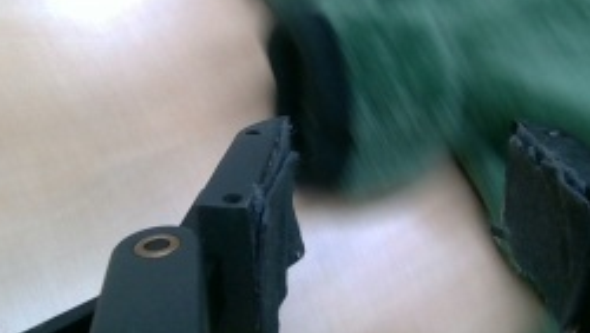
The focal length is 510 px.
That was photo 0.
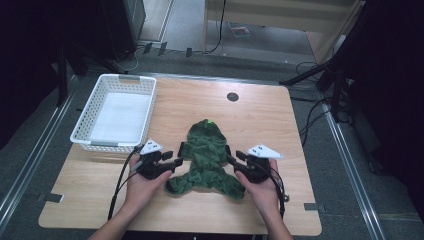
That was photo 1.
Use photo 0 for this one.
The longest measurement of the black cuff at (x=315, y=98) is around 5.1 cm.
